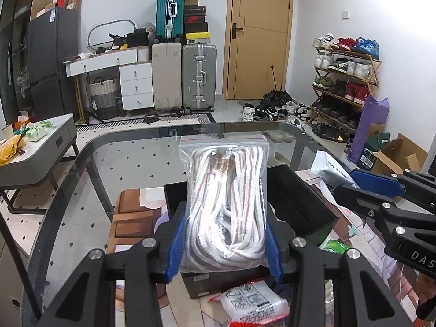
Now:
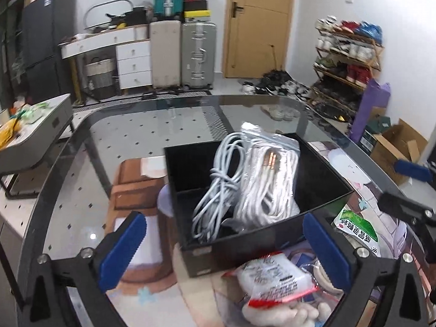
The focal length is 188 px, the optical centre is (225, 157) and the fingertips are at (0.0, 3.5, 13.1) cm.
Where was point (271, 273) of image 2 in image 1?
[250, 299]
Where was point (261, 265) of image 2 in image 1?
[242, 291]
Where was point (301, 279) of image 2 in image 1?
[278, 304]
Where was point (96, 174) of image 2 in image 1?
[97, 194]
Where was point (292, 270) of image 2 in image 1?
[270, 296]
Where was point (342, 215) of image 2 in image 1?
[326, 244]
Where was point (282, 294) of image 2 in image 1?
[260, 317]
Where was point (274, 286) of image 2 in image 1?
[252, 311]
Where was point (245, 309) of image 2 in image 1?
out of view
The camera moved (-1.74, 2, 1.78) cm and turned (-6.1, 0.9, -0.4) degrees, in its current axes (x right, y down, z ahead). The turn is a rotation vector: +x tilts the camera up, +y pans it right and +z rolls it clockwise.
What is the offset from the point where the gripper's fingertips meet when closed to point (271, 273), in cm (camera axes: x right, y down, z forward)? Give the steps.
Match in image 1: (250, 299)
Lens distortion: noticeable, but triangulation still works here
Corrected for the turn = (250, 299) rotated by (6.1, -0.9, 0.4) degrees = (245, 270)
Disparity in x = 245 − 271 = -26 px
Pixels from centre = 245 − 225 = 20 px
Depth = (focal length × move right − pixels from centre × move ahead) / disparity = (188 × (-1.74) − 20 × 1.78) / (-26) = (-327.12 − 35.6) / (-26) = -362.72 / (-26) = 14.0 cm
Right of the camera ≈ 4.1 cm
Down from the camera ≈ 10.3 cm
Offset = (right, down, depth) − fingertips = (4.1, 10.3, 14.0) − (0.0, 3.5, 13.1) = (4.1, 6.8, 0.9) cm
Is that point where the fingertips would close? no
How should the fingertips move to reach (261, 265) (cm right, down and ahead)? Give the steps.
Match in image 1: (242, 291)
Lens distortion: noticeable, but triangulation still works here
Corrected for the turn = (242, 291) rotated by (6.1, -0.9, 0.4) degrees = (237, 263)
Disparity in x = 237 − 261 = -24 px
Pixels from centre = 237 − 225 = 12 px
Depth = (focal length × move right − pixels from centre × move ahead) / disparity = (188 × (-1.74) − 12 × 1.78) / (-24) = (-327.12 − 21.36) / (-24) = -348.48 / (-24) = 14.5 cm
Right of the camera ≈ 3.1 cm
Down from the camera ≈ 9.5 cm
Offset = (right, down, depth) − fingertips = (3.1, 9.5, 14.5) − (0.0, 3.5, 13.1) = (3.1, 6.0, 1.4) cm
Is that point where the fingertips would close? no
